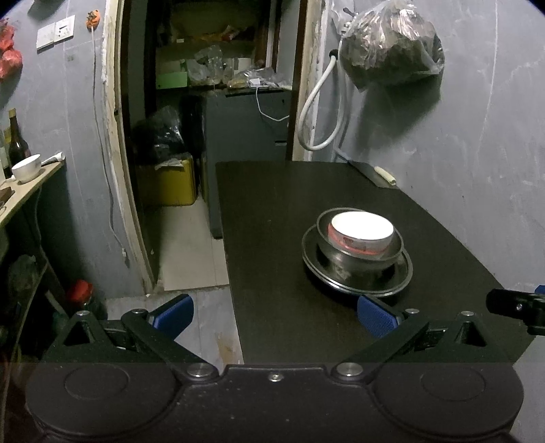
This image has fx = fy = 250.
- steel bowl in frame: Yes.
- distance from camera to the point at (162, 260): 141.6 cm.
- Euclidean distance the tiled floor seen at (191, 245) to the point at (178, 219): 32.9 cm.
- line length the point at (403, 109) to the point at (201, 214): 156.1 cm.
